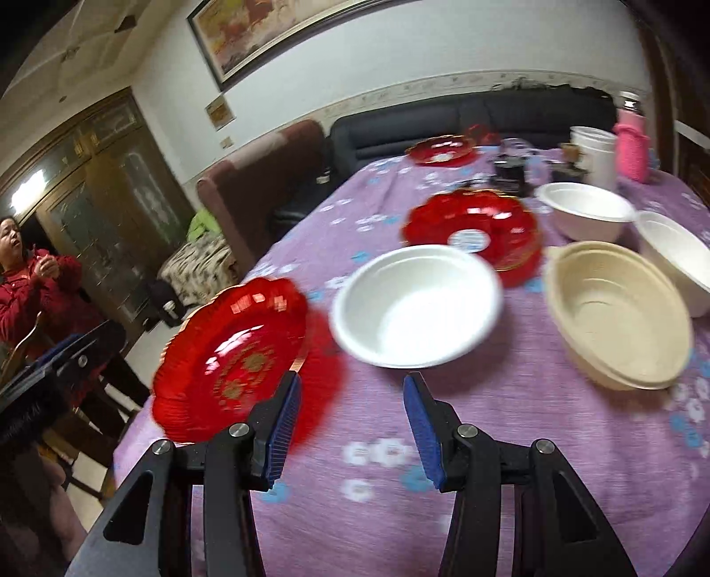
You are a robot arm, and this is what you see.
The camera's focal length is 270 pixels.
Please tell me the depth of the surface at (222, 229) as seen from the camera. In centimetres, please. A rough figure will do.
Maybe 130 centimetres.
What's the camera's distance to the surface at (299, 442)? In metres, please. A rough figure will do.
0.20 metres.
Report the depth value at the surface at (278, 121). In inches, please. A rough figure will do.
69 inches from the camera.
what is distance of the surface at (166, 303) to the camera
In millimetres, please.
Depth: 2062 millimetres.
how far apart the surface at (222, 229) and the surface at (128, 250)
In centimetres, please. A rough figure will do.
I'd say 196 centimetres.
